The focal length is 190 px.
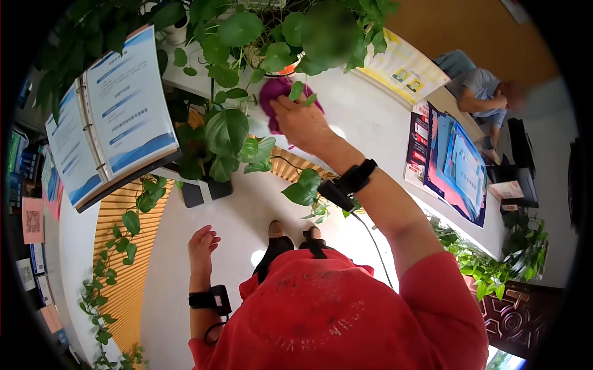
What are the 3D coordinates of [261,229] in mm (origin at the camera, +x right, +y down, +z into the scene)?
(-232, 307, 1234)

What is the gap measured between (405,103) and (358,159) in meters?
0.265

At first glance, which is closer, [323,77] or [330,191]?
[330,191]

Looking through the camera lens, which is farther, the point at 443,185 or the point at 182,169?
the point at 182,169

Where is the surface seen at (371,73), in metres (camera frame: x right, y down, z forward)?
(0.181, -0.265, 0.379)

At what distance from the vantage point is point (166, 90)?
0.352 metres

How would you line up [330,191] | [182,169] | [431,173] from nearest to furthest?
[330,191], [431,173], [182,169]

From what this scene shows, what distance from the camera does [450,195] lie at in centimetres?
39.4

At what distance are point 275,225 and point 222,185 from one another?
1.379 feet

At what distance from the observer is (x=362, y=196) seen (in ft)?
0.961

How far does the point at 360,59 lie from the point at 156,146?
0.401 meters

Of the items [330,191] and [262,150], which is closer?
[330,191]

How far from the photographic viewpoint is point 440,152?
0.391m

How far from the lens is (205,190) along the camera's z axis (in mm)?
1123

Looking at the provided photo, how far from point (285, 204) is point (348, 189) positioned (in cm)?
92.1

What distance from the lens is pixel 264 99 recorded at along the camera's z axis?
13.35 inches

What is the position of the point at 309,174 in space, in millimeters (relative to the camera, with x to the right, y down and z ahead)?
(45, -29, 631)

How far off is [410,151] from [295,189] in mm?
388

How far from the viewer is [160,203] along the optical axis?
109.0 centimetres

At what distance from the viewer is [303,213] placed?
1.216m

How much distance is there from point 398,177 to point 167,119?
1.651ft

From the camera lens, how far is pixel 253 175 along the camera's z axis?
1191mm

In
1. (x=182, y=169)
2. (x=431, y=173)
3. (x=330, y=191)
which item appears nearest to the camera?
(x=330, y=191)
